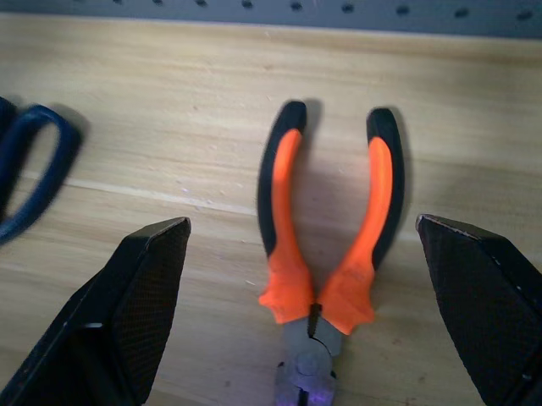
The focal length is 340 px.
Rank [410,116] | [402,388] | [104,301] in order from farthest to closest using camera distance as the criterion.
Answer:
[410,116] > [402,388] > [104,301]

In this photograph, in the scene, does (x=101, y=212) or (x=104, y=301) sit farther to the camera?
(x=101, y=212)

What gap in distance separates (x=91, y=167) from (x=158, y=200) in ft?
0.141

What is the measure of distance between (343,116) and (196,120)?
7.3cm

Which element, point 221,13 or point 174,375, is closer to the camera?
point 174,375

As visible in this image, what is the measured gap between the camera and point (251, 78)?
0.172 m

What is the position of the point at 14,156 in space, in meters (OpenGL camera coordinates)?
(-0.135, 0.025, -0.178)

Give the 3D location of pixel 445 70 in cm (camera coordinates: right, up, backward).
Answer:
(8.6, 6.3, -15.8)

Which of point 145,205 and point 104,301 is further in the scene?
point 145,205

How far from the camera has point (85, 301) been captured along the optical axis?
0.063 metres

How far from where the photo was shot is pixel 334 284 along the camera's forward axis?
130 mm

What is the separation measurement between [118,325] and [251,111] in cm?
12.8

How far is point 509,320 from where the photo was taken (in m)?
0.065

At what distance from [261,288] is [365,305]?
4.4 cm

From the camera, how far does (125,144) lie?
17.2 cm

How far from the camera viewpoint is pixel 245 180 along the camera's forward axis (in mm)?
158

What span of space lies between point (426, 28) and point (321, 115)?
0.068 metres

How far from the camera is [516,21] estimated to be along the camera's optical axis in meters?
0.150

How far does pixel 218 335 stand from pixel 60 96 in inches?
6.14

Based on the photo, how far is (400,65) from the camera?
16.3 centimetres

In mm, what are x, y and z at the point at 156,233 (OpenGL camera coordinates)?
(-27, -8, -81)

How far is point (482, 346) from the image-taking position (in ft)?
0.237

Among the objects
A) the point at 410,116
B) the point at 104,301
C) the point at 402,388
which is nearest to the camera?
the point at 104,301
